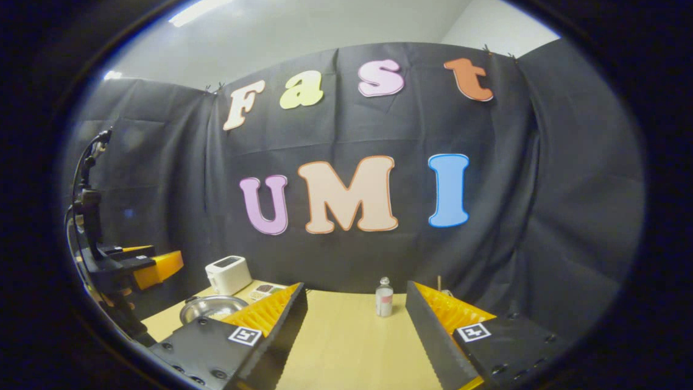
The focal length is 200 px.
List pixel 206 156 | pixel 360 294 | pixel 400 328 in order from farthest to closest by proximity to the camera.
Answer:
pixel 206 156 → pixel 360 294 → pixel 400 328

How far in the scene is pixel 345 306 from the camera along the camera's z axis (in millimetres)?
690

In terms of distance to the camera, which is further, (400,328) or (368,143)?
(368,143)

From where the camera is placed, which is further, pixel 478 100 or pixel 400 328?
pixel 478 100

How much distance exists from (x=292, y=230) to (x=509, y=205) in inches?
37.39

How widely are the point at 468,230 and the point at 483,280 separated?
0.317 m

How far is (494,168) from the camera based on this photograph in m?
0.613

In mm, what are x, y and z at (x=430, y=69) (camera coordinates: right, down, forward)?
(358, -634, 630)

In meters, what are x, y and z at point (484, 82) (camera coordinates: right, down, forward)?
(0.605, -0.586, 0.568)

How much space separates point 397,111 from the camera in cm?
69.3

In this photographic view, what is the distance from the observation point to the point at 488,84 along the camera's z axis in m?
0.564

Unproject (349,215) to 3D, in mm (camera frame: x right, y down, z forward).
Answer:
(11, 92, 775)

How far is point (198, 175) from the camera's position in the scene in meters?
0.871

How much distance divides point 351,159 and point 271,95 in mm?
572

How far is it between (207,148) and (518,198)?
159.5cm

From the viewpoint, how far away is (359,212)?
2.519ft

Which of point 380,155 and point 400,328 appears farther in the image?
point 380,155

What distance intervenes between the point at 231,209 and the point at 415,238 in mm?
893

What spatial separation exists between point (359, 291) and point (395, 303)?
0.186 m

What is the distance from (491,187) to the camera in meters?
0.623

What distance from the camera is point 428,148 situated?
680mm

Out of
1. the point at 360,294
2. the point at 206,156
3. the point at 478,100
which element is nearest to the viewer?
the point at 478,100

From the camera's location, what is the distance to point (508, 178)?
58.3 cm
